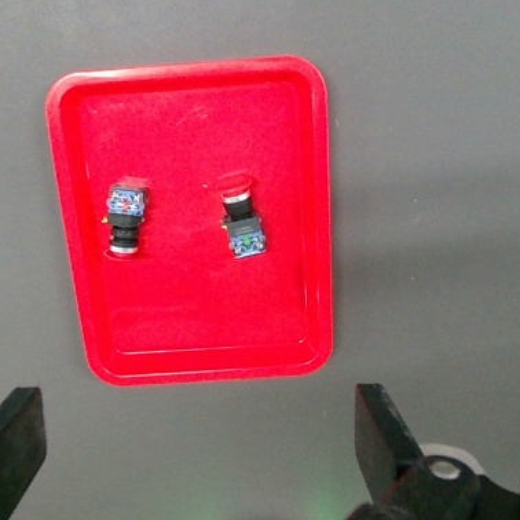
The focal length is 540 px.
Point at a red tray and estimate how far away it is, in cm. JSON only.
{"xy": [178, 312], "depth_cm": 58.8}
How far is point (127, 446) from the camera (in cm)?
63.7
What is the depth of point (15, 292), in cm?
58.1
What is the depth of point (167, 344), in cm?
59.9
